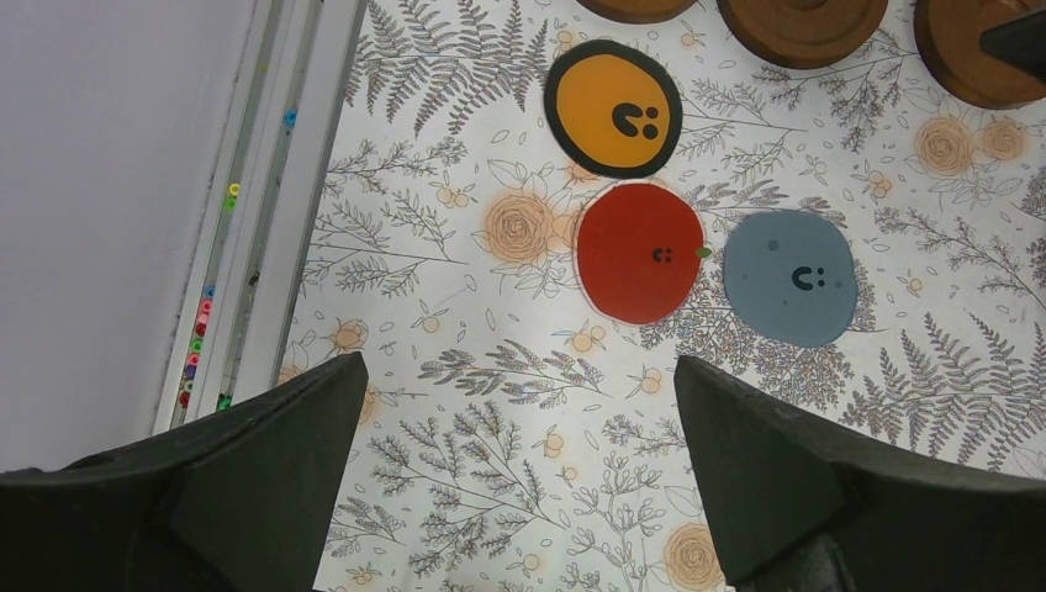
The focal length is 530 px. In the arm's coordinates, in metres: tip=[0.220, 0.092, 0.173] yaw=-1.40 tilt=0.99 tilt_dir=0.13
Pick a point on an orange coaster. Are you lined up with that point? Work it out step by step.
Orange coaster: pixel (613, 109)
Going straight down, the gripper lands at: (507, 366)
Error right in the picture: about 0.065 m
Error up in the picture: about 0.157 m
Picture right, in the arm's axes = (cos(yaw), sin(yaw)) = (cos(-1.40), sin(-1.40)) = (0.170, -0.985)
Picture up, in the arm's axes = (-sin(yaw), cos(yaw)) = (0.985, 0.170)
Move = error right * picture right + error up * picture up = 0.065 * (0.170, -0.985) + 0.157 * (0.985, 0.170) = (0.166, -0.037) m
Goal = tip + move = (0.220, 0.092) + (0.166, -0.037) = (0.386, 0.055) m
Distance to move = sqrt(0.166^2 + (-0.037)^2) = 0.170 m
Lined up (within 0.02 m)? 0.170 >= 0.02, so no
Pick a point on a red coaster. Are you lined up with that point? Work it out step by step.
Red coaster: pixel (640, 253)
Going straight down, the gripper lands at: (507, 366)
Error right in the picture: about 0.081 m
Error up in the picture: about 0.067 m
Picture right, in the arm's axes = (cos(yaw), sin(yaw)) = (cos(-1.40), sin(-1.40)) = (0.170, -0.985)
Picture up, in the arm's axes = (-sin(yaw), cos(yaw)) = (0.985, 0.170)
Move = error right * picture right + error up * picture up = 0.081 * (0.170, -0.985) + 0.067 * (0.985, 0.170) = (0.080, -0.068) m
Goal = tip + move = (0.220, 0.092) + (0.080, -0.068) = (0.300, 0.024) m
Distance to move = sqrt(0.080^2 + (-0.068)^2) = 0.105 m
Lined up (within 0.02 m)? 0.105 >= 0.02, so no
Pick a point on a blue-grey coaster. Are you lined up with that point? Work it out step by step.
Blue-grey coaster: pixel (790, 276)
Going straight down, the gripper lands at: (507, 366)
Error right in the picture: about 0.174 m
Error up in the picture: about 0.054 m
Picture right, in the arm's axes = (cos(yaw), sin(yaw)) = (cos(-1.40), sin(-1.40)) = (0.170, -0.985)
Picture up, in the arm's axes = (-sin(yaw), cos(yaw)) = (0.985, 0.170)
Move = error right * picture right + error up * picture up = 0.174 * (0.170, -0.985) + 0.054 * (0.985, 0.170) = (0.083, -0.162) m
Goal = tip + move = (0.220, 0.092) + (0.083, -0.162) = (0.303, -0.070) m
Distance to move = sqrt(0.083^2 + (-0.162)^2) = 0.182 m
Lined up (within 0.02 m)? 0.182 >= 0.02, so no
